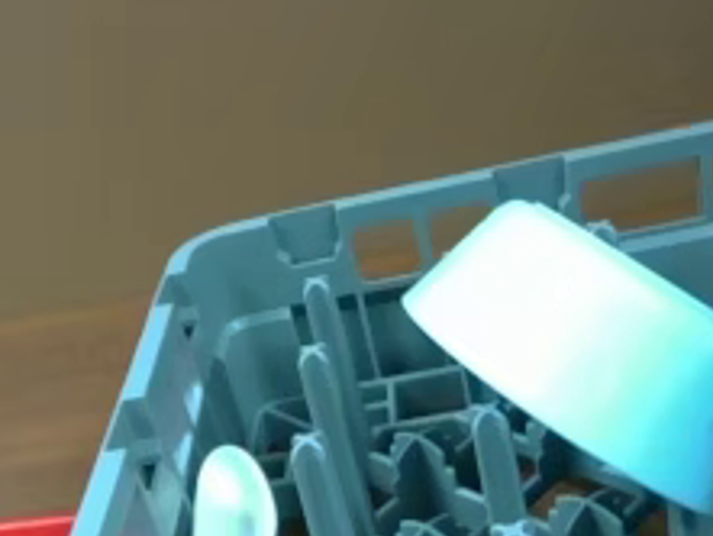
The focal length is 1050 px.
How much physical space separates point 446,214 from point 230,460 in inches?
6.02

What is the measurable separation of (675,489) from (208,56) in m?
0.386

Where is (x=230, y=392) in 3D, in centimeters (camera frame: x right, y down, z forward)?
(-5.5, 5.3, 44.3)

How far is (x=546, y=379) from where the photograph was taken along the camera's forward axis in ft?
0.938

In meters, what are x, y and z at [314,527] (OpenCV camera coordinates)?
(-0.013, 0.077, 0.308)

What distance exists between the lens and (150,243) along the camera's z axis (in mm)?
635

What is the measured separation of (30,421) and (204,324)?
170 millimetres

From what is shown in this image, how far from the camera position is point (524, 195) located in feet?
1.426

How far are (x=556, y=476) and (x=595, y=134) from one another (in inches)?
10.41

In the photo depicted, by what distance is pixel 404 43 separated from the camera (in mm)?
575

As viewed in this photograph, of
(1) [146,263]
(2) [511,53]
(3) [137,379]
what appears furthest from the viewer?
(1) [146,263]

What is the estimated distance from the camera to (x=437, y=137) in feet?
1.952

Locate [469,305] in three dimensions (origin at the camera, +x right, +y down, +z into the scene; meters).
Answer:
(0.032, 0.011, 0.309)

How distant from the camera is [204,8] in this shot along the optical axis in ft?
1.882

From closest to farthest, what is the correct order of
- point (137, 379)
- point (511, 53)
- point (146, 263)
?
point (137, 379)
point (511, 53)
point (146, 263)

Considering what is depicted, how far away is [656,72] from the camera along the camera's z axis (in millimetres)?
572

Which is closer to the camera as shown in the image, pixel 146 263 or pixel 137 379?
pixel 137 379

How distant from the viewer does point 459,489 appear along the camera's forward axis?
379 mm

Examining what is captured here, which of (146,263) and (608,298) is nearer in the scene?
(608,298)

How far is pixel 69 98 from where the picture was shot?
1.972 ft

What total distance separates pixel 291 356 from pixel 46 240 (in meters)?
0.255

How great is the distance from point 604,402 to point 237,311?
0.205m
